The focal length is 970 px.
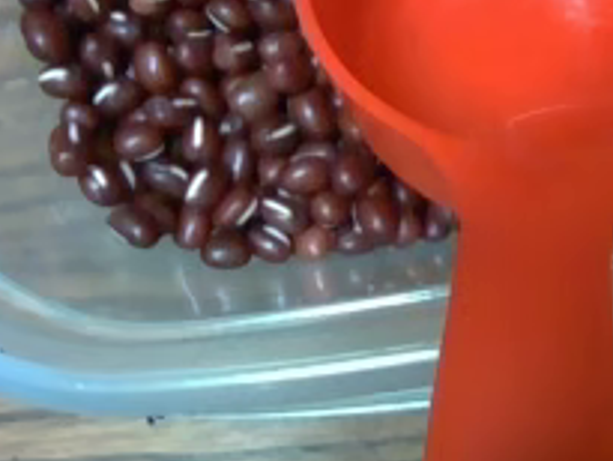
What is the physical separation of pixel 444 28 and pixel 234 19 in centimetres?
3.6

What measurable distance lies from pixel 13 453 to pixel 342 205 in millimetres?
85

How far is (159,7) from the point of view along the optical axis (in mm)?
149

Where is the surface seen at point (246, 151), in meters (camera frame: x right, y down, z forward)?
(-0.008, -0.011, 0.150)

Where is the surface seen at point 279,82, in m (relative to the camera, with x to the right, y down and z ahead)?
(-0.003, -0.022, 0.149)

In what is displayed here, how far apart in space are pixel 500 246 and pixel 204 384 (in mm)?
36

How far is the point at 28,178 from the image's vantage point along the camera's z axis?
0.190 m

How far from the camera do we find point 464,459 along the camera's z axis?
8.5 cm

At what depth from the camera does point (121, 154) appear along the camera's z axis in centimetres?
14.9

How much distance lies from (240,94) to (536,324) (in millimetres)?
74

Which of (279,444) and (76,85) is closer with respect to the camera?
(76,85)

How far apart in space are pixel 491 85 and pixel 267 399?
0.048m

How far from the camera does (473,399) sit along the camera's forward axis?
3.41 inches

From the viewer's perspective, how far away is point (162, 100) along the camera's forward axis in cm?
15.0

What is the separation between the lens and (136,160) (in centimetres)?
14.9

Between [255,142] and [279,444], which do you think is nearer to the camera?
[255,142]

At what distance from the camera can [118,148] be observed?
14.9 centimetres

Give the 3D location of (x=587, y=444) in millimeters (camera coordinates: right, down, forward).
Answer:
(25, 19, 83)

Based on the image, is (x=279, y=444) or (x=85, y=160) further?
(x=279, y=444)

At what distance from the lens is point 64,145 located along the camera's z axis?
148 millimetres

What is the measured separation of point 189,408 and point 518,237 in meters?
0.042
